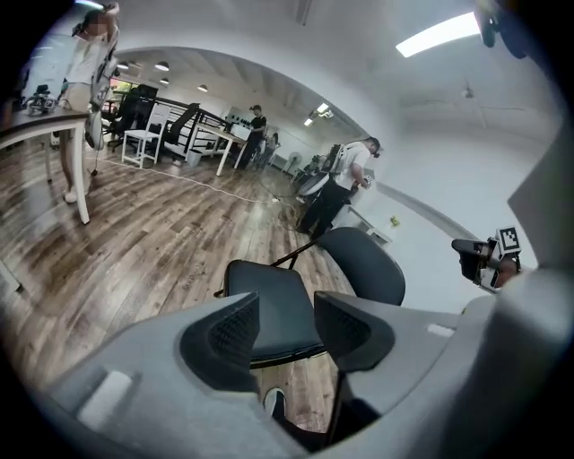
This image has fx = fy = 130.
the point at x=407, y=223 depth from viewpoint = 1.76 meters
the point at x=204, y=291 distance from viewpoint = 0.75 meters
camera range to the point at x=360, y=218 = 2.07 meters
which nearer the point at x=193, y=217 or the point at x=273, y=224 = the point at x=193, y=217
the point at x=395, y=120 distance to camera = 2.02 meters
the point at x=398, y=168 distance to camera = 2.10 meters
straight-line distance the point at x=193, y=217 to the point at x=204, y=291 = 0.81 meters
